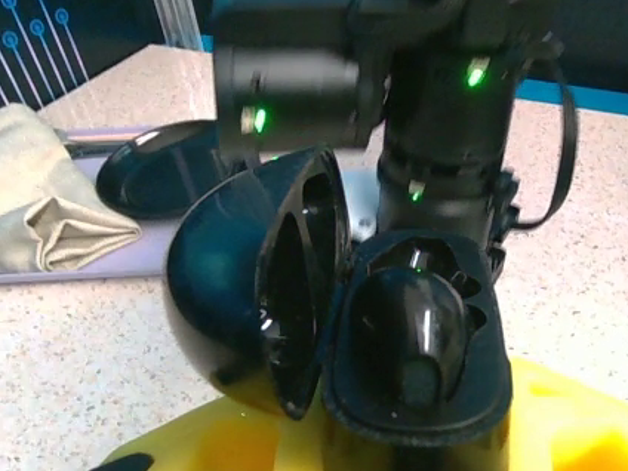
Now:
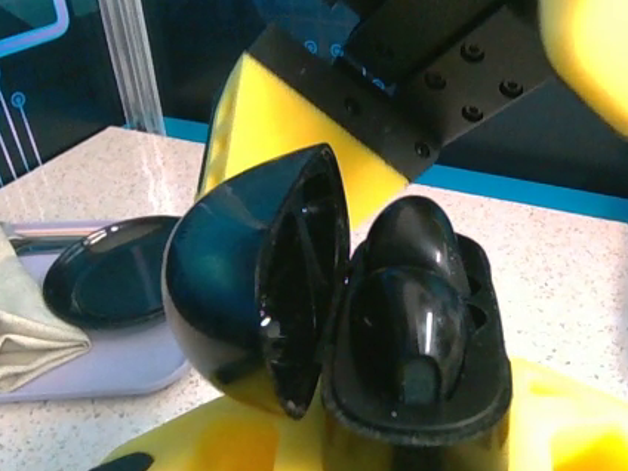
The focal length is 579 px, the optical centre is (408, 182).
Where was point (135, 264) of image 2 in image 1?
[176, 164]
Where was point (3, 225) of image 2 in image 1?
[57, 132]
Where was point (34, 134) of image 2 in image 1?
[80, 50]
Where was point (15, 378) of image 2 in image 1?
[77, 259]
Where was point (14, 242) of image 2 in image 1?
[68, 146]
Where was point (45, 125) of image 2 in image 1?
[89, 42]
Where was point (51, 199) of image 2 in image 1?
[99, 110]
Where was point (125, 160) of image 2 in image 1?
[165, 74]
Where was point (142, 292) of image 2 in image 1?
[184, 189]
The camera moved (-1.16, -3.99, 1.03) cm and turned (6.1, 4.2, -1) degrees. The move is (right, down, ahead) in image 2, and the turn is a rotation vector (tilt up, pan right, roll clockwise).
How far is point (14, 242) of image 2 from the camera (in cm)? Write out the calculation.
In image 1: (68, 146)
Lens distortion: small
Without the rotation = (68, 146) rotated by (-6.1, -4.2, 1) degrees = (9, 201)
Parallax in y = 201 − 242 = -41 px
Pixels from centre = 201 − 182 = 19 px
Depth = (focal length × move down − pixels from centre × move ahead) / parallax = (579 × (-3.99) − 19 × 1.03) / (-41) = (-2310.21 − 19.57) / (-41) = -2329.78 / (-41) = 56.8 cm
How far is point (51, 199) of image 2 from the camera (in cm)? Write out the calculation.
In image 1: (99, 110)
Lens distortion: small
Without the rotation = (99, 110) rotated by (-6.1, -4.2, 1) degrees = (46, 164)
Parallax in y = 164 − 199 = -35 px
Pixels from centre = 164 − 182 = -18 px
Depth = (focal length × move down − pixels from centre × move ahead) / parallax = (579 × (-3.99) − (-18) × 1.03) / (-35) = (-2310.21 − (-18.54)) / (-35) = -2291.67 / (-35) = 65.5 cm
